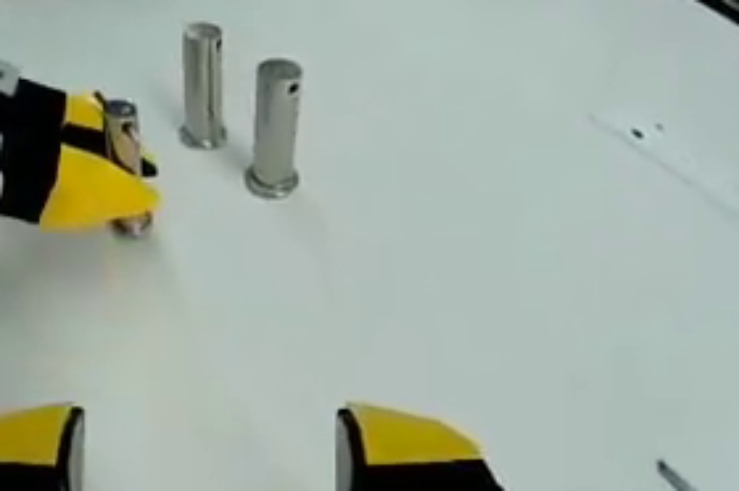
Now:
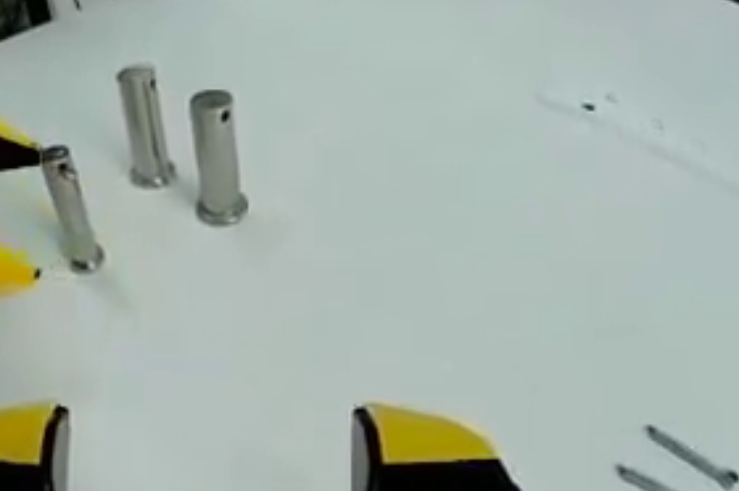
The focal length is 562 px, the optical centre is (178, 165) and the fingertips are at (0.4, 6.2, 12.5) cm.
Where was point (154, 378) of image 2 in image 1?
[188, 356]
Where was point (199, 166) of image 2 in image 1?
[256, 134]
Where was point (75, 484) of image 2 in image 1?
[90, 484]
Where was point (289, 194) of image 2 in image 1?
[339, 174]
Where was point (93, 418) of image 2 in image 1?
[121, 393]
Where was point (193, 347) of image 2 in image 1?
[232, 326]
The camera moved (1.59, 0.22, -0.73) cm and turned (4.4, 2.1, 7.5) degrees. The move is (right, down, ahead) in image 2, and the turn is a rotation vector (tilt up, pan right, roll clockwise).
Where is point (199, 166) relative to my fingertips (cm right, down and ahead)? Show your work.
In image 1: (256, 134)
Lens distortion: small
With the camera's turn undone = (256, 134) rotated by (-4.4, -2.1, -7.5) degrees = (233, 169)
Parallax in x = 233 - 199 = 34 px
Pixels from centre = 233 - 178 = 55 px
Depth = (focal length * move right - pixels from centre * move ahead) / parallax = (562 * 1.59 - 55 * (-0.73)) / 34 = (893.58 - (-40.15)) / 34 = 933.73 / 34 = 27.5 cm
Right of the camera = (x - centre x) * depth / focal length = (199 - 178) * 27.5 / 562 = 1.0 cm
Down from the camera = (y - centre y) * depth / focal length = (166 - 165) * 27.5 / 562 = 0.0 cm
From the fingertips = (right, down, depth) - fingertips = (1.0, 0.0, 27.5) - (0.4, 6.2, 12.5) = (0.6, -6.2, 15.0) cm
Would the fingertips close on that exact spot? no
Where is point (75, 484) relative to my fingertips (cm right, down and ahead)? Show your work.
In image 1: (90, 484)
Lens distortion: too large to triangulate
Depth ≈ 16.9 cm
Right of the camera ≈ -3.6 cm
Down from the camera ≈ 11.0 cm
From the fingertips = (right, down, depth) - fingertips = (-3.6, 11.0, 16.9) - (0.4, 6.2, 12.5) = (-4.0, 4.8, 4.4) cm
Would the fingertips close on that exact spot? no
